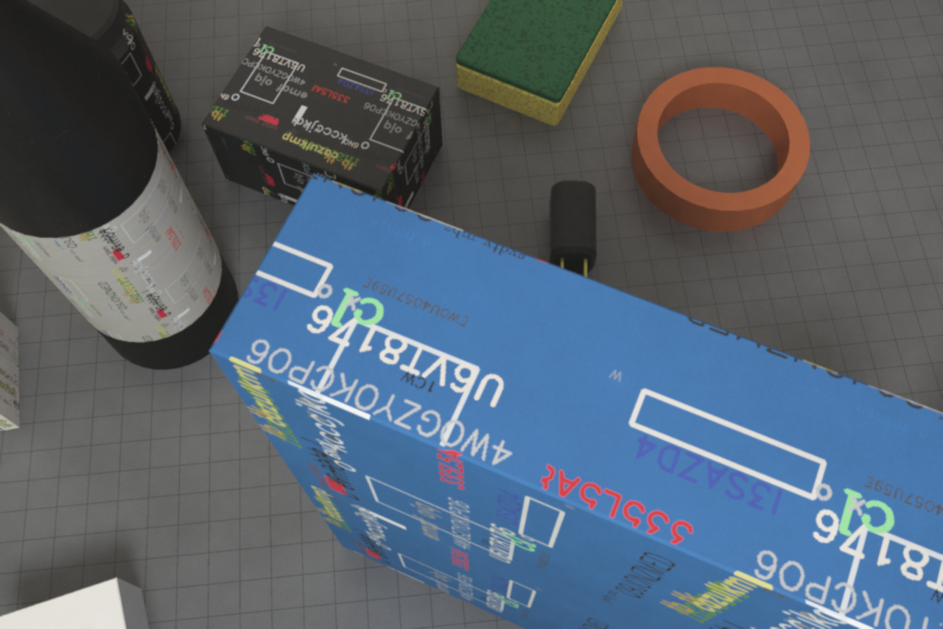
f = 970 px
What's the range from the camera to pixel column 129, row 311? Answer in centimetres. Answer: Approximately 45.9 centimetres
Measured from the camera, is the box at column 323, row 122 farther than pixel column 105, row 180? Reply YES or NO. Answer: YES
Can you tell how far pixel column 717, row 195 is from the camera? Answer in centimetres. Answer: Approximately 54.3 centimetres
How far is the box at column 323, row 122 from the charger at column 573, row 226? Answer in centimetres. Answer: Approximately 14.7 centimetres
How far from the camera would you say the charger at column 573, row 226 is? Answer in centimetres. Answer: Approximately 52.6 centimetres
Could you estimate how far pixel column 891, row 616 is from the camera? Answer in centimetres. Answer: Approximately 21.9 centimetres
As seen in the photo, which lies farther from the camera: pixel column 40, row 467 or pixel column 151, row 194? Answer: Pixel column 40, row 467
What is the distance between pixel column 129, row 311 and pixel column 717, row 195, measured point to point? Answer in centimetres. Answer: Approximately 31.9 centimetres
